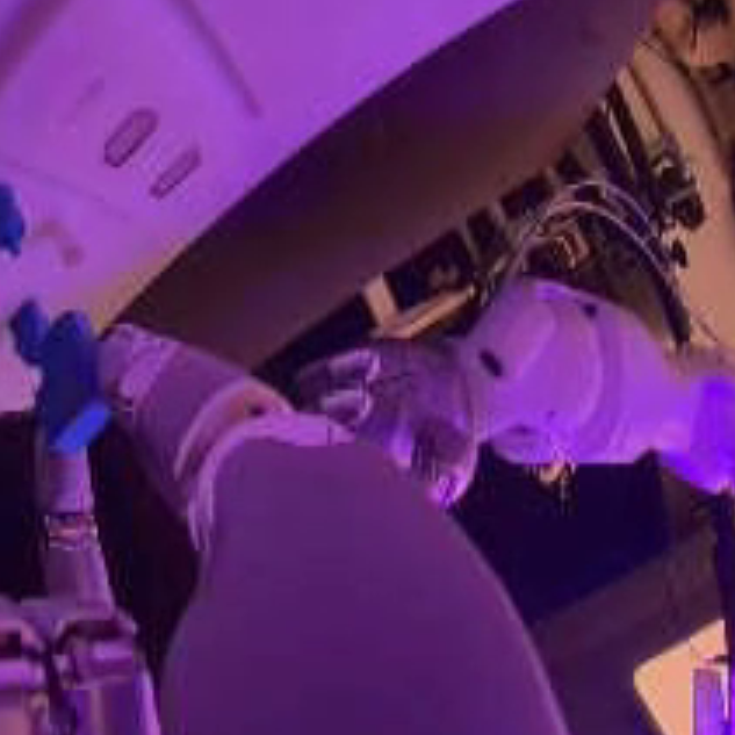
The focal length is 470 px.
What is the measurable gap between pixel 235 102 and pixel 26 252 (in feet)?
0.332

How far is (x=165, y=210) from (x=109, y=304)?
81 mm

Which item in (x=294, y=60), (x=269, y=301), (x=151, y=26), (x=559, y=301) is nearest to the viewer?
(x=151, y=26)

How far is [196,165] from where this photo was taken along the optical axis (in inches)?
7.88

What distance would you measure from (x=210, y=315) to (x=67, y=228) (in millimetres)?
230

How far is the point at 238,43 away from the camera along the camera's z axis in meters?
0.156

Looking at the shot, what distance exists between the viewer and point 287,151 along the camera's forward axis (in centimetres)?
25.5

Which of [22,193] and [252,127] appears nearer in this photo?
[22,193]

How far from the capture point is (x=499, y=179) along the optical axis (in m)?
0.593

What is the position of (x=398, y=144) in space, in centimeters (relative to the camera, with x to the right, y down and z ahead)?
(2.9, -12.7, 34.5)

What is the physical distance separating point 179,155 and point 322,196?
0.166 metres

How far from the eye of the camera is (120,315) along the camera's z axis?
10.91 inches

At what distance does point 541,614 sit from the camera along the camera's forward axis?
2.761m

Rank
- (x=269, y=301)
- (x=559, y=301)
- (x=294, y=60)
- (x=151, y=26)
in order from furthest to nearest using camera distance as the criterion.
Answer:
(x=269, y=301) → (x=559, y=301) → (x=294, y=60) → (x=151, y=26)

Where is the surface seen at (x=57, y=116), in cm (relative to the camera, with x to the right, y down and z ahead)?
(-8.5, -6.9, 12.0)

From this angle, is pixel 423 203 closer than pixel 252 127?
No

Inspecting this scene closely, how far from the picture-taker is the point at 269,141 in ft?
0.762

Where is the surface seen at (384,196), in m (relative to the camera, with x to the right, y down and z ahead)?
(0.020, -0.118, 0.422)

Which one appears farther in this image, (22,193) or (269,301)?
(269,301)

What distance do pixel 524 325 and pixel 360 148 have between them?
139 millimetres

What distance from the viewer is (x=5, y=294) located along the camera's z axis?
0.172 meters

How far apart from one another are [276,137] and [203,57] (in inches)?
3.12

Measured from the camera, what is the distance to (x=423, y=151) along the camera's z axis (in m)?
0.382
